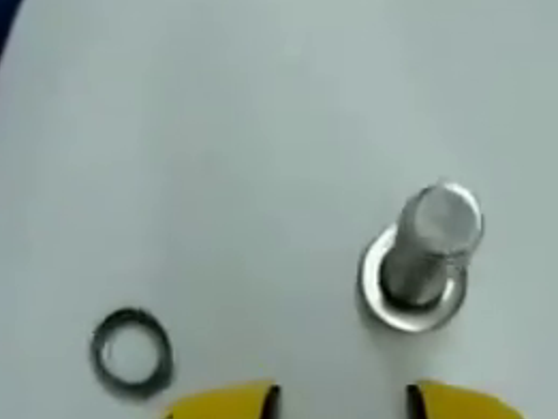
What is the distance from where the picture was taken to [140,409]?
0.493 feet

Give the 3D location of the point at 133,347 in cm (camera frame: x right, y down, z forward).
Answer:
(-5.5, 5.2, 16.0)

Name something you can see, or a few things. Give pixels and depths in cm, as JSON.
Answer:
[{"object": "large bolt", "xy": [422, 251], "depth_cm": 9.8}]

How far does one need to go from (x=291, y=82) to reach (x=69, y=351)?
14.9cm

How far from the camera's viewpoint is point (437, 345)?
0.145 m

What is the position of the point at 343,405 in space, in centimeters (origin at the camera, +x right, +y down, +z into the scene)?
(2.0, 6.6, 14.2)

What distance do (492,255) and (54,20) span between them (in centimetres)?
27.9

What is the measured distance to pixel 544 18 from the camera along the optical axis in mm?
197

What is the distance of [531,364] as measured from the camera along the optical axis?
0.136 metres

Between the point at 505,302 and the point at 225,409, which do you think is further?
the point at 505,302

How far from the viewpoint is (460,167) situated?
17.0cm

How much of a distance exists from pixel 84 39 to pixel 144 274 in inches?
5.91

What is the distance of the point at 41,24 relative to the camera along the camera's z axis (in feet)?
0.814

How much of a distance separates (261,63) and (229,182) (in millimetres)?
63

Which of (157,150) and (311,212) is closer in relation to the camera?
(311,212)

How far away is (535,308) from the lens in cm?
14.3

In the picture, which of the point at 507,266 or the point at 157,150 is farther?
the point at 157,150

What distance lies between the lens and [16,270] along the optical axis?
0.180 meters
